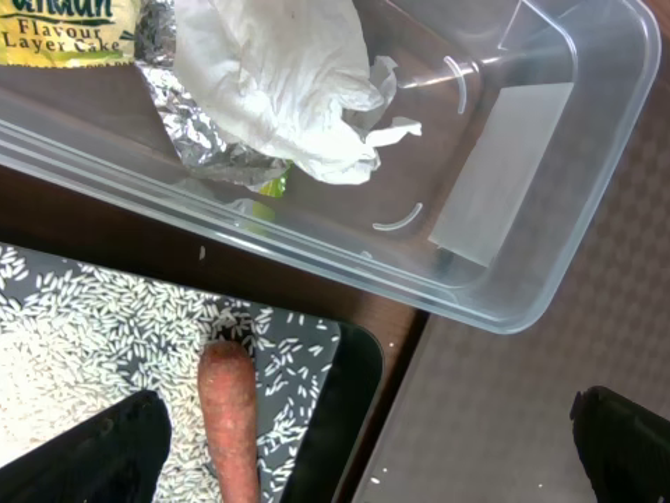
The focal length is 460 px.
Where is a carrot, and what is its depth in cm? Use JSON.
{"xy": [226, 370], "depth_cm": 21.1}
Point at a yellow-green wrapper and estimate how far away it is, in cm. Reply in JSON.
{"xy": [49, 34], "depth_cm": 17.1}
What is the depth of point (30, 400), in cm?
20.7
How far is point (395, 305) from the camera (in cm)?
26.8
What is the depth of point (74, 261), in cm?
20.1
